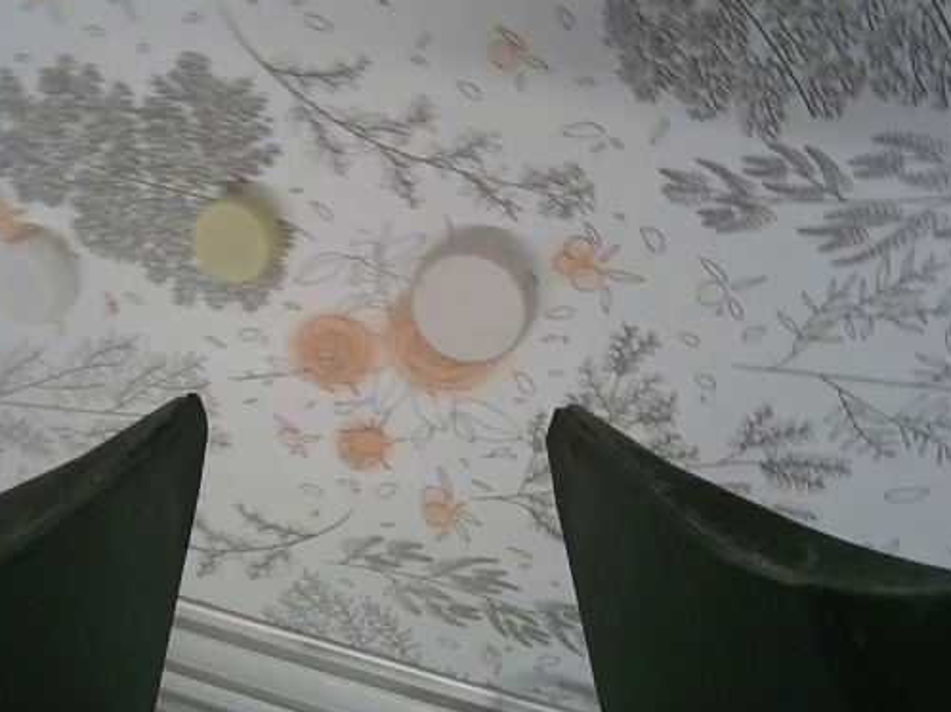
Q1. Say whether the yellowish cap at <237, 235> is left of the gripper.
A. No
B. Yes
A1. B

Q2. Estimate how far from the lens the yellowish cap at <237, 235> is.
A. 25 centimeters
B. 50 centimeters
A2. A

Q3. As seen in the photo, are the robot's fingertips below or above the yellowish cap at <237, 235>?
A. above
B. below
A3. B

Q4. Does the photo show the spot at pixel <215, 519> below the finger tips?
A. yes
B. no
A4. A

